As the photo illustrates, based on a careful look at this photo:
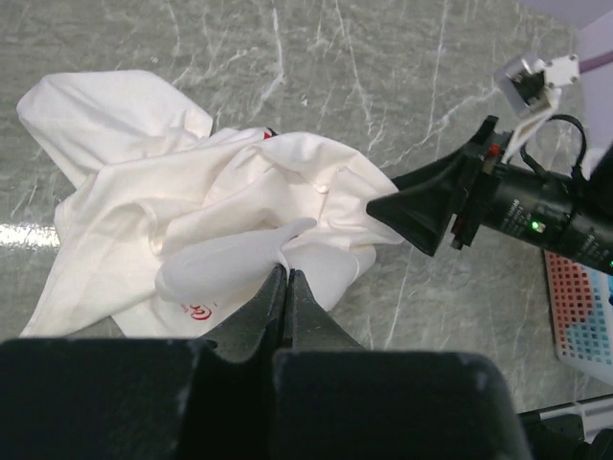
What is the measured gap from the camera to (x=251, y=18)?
1.504 feet

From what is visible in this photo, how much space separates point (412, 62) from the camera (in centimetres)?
55.5

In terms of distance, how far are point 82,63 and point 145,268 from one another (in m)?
0.219

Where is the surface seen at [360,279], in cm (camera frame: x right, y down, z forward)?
(6.8, 5.7, 46.1)

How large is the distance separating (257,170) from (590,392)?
25.36 inches

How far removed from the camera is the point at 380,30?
54.0 centimetres

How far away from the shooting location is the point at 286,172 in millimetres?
368

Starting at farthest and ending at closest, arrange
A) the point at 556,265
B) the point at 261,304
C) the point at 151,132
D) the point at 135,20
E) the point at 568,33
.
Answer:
the point at 568,33, the point at 556,265, the point at 135,20, the point at 151,132, the point at 261,304

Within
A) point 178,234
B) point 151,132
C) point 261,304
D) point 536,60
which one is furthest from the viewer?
point 151,132

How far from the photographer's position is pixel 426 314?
0.492m

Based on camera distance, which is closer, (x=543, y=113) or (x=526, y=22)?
(x=543, y=113)

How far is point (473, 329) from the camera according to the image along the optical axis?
0.521 meters

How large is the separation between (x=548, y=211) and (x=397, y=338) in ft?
0.811

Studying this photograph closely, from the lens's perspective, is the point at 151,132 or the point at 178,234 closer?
the point at 178,234

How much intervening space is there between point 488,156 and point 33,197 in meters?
0.394

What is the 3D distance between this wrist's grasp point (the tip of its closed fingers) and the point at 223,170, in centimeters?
22.6

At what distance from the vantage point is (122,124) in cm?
35.7

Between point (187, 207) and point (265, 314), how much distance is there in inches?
10.67

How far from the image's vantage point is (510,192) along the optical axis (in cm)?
29.5

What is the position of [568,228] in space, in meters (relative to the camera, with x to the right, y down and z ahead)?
(0.199, -0.003, 0.280)

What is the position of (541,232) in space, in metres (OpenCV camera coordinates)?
(0.187, 0.000, 0.293)

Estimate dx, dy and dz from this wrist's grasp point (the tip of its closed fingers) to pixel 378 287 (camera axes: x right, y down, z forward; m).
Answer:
(0.098, 0.051, 0.321)

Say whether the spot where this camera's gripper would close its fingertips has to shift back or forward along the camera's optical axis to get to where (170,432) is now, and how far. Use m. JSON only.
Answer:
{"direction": "back", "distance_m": 0.119}

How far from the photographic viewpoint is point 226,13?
44.6 centimetres

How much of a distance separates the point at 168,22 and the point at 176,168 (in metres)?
0.196

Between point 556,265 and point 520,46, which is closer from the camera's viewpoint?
point 556,265

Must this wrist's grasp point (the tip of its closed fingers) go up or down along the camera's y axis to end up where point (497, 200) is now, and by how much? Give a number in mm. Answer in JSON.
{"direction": "up", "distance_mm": 43}
